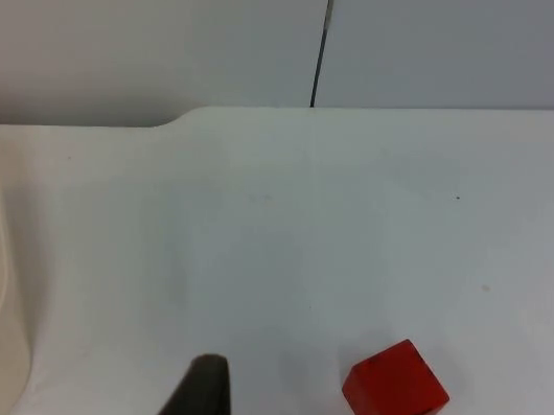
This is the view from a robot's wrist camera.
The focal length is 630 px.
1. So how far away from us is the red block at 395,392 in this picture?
about 44.0 centimetres
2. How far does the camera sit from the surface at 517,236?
about 59.0 centimetres
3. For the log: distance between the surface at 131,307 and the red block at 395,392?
about 22.0 centimetres
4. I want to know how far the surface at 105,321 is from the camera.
about 50.8 centimetres
